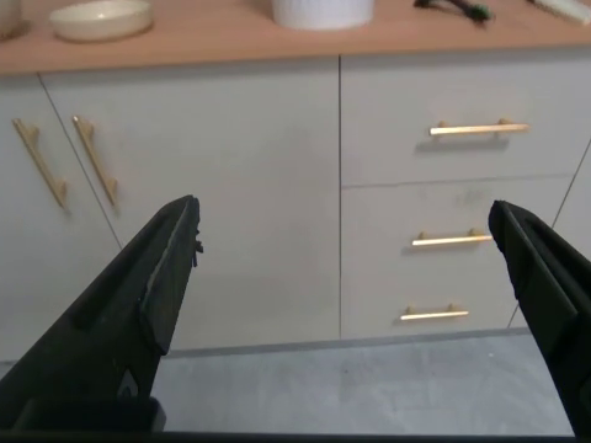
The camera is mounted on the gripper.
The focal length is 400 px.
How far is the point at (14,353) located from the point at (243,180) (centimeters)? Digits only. 72.5
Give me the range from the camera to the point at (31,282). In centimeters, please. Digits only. 78.0
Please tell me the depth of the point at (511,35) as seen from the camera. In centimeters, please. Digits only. 48.7
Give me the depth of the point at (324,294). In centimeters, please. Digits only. 79.7
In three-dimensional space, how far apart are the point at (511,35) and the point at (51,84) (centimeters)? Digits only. 57.7
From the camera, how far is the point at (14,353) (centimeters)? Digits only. 93.8
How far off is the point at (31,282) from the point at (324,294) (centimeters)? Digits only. 54.8
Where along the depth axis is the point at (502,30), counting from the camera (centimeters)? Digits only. 49.6
